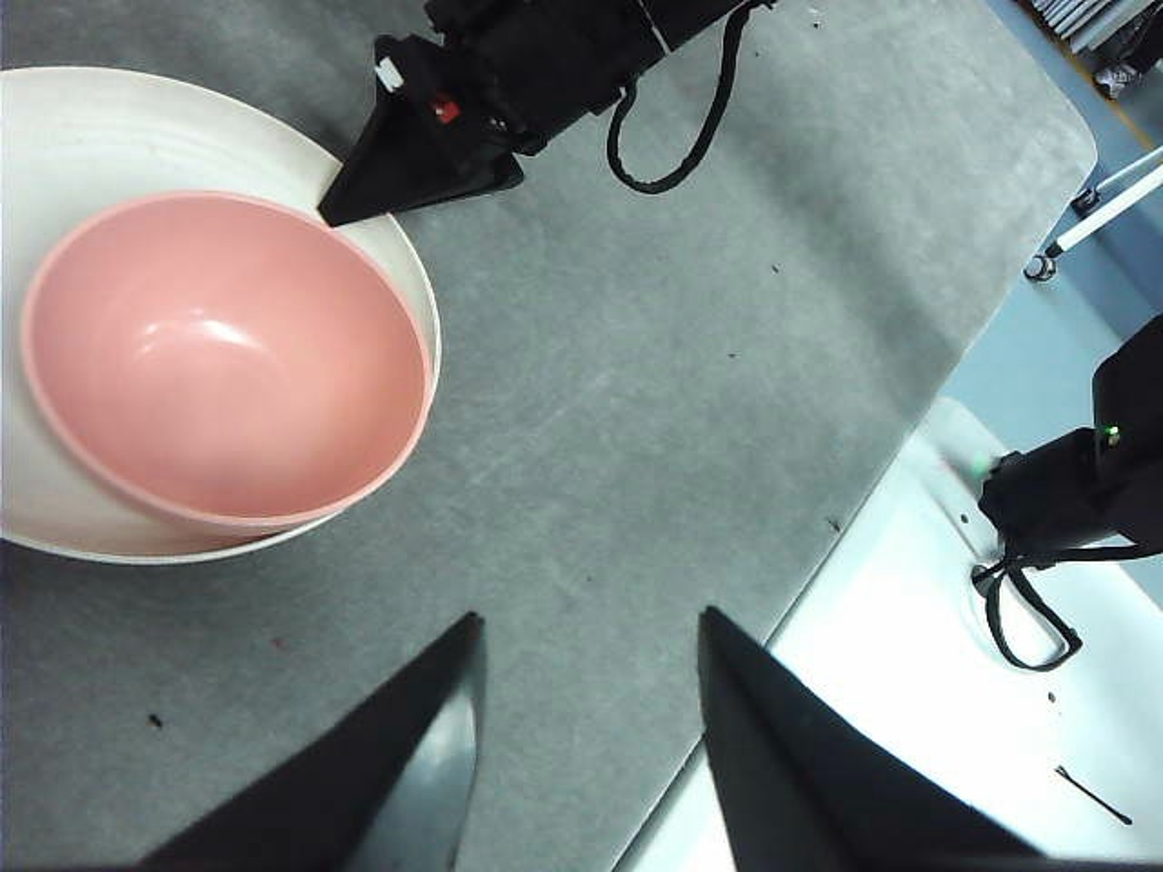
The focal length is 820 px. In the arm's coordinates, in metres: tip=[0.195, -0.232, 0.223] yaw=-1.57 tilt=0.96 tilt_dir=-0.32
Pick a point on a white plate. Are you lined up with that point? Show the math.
White plate: pixel (109, 118)
Going straight down, the gripper lands at: (356, 802)
Gap right in the image ≈ -0.128 m
Gap up in the image ≈ 0.216 m
Image right, in the arm's axes = (cos(yaw), sin(yaw)) = (cos(-1.57), sin(-1.57)) = (0.001, -1.000)
Image up, in the arm's axes = (-sin(yaw), cos(yaw)) = (1.000, 0.001)
Move = gap right × image right + gap up × image up = -0.128 × (0.001, -1.000) + 0.216 × (1.000, 0.001) = (0.216, 0.128) m
New position = tip + move = (0.195, -0.232) + (0.216, 0.128) = (0.411, -0.104) m
Distance to move = √(0.216² + 0.128²) = 0.251 m
Lined up (within 0.02 m)? 0.251 ≥ 0.02, so no
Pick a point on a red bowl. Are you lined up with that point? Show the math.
Red bowl: pixel (220, 364)
Going straight down, the gripper lands at: (356, 802)
Gap right in the image ≈ -0.075 m
Gap up in the image ≈ 0.148 m
Image right, in the arm's axes = (cos(yaw), sin(yaw)) = (cos(-1.57), sin(-1.57)) = (0.001, -1.000)
Image up, in the arm's axes = (-sin(yaw), cos(yaw)) = (1.000, 0.001)
Move = gap right × image right + gap up × image up = -0.075 × (0.001, -1.000) + 0.148 × (1.000, 0.001) = (0.148, 0.075) m
New position = tip + move = (0.195, -0.232) + (0.148, 0.075) = (0.343, -0.157) m
Distance to move = √(0.148² + 0.075²) = 0.166 m
Lined up (within 0.02 m)? 0.166 ≥ 0.02, so no
